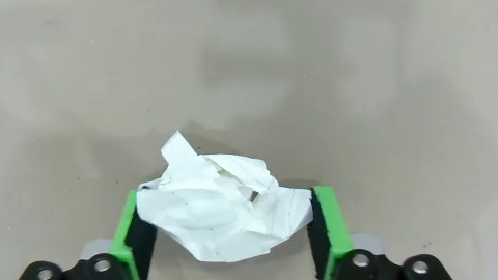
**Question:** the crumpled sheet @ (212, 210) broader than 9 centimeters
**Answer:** no

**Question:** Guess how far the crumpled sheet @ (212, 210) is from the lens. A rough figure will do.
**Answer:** It's about 5 inches away.

